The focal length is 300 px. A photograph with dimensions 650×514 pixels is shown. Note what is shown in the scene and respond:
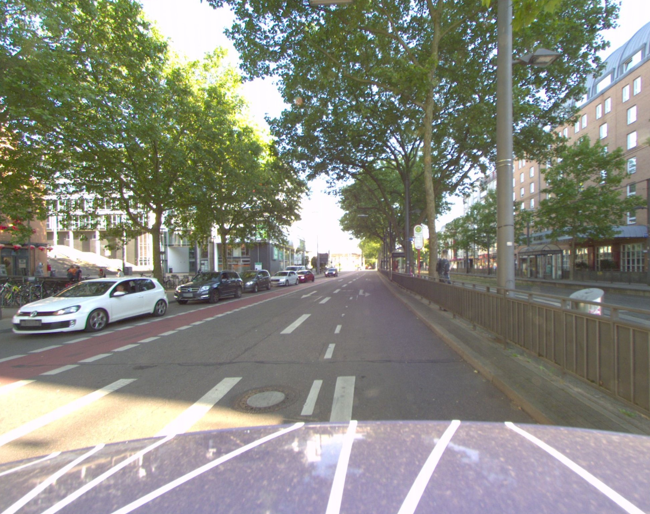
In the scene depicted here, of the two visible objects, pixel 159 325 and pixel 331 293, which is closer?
pixel 159 325

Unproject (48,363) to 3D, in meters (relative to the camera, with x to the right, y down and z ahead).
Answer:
(-5.36, 2.09, 6.38)

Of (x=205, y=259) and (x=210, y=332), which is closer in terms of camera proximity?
(x=210, y=332)

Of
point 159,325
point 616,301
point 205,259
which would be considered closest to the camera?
point 159,325

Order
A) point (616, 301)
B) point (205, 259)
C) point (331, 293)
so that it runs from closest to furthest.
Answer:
point (616, 301) → point (331, 293) → point (205, 259)

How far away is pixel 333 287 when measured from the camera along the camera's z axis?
25.2 m

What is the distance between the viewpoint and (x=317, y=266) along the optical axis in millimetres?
70003

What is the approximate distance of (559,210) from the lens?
21604mm

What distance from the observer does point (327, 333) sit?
7728mm

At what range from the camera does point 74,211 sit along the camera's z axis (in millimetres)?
25185

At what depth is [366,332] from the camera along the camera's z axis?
7581mm

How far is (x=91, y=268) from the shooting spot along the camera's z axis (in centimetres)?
5224

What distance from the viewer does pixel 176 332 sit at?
8.83 meters

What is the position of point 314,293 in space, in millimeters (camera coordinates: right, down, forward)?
(-637, 2437, 19831)

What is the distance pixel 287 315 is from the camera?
11.1 metres

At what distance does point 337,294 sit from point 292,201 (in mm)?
19434

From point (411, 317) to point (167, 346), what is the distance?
665 cm

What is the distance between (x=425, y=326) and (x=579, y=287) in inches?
672

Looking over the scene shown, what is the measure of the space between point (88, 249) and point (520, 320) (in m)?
80.9

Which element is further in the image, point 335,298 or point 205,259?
point 205,259

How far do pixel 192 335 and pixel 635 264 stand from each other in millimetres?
43132

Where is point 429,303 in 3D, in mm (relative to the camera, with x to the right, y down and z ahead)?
(3626, 1595, 10060)

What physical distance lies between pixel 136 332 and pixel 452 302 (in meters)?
8.74
